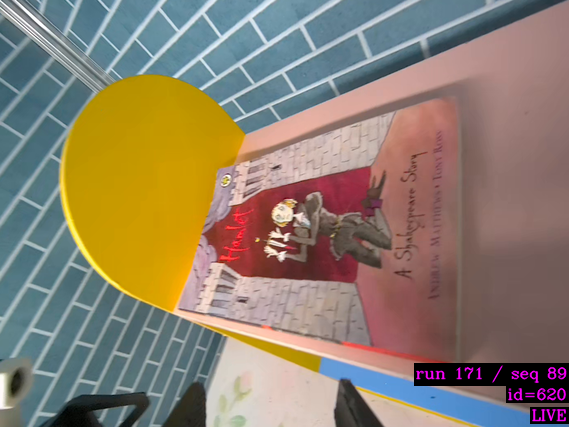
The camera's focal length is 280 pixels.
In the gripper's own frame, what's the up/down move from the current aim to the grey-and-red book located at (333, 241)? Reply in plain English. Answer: I'd say 0.4 in up.
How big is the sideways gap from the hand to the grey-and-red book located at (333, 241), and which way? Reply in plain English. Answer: That's 1.7 in right.
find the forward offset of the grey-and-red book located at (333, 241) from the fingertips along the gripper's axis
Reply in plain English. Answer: Close to 3.3 in.
